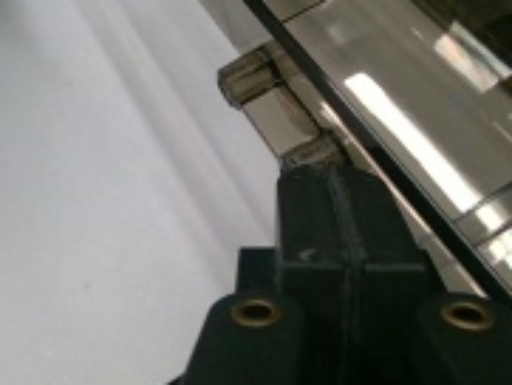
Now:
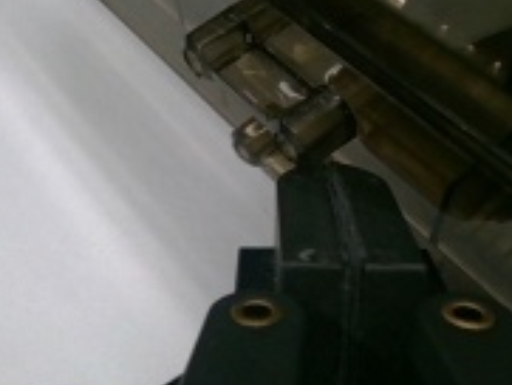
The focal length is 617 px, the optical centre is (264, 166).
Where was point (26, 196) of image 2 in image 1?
hidden
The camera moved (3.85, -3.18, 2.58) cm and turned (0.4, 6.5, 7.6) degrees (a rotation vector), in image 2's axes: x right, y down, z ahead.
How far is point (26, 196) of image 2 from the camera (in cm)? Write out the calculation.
Same point in image 1: hidden, so can't triangulate
Estimated depth ≈ 16.1 cm
